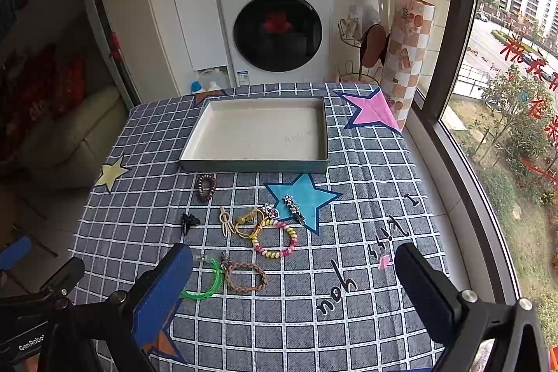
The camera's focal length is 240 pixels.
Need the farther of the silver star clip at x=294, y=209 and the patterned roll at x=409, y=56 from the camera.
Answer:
The patterned roll
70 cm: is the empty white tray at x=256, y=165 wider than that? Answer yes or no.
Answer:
No
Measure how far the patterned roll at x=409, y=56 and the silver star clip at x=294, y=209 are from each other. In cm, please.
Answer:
83.3 cm
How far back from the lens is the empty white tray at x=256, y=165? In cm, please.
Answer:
43.0 cm
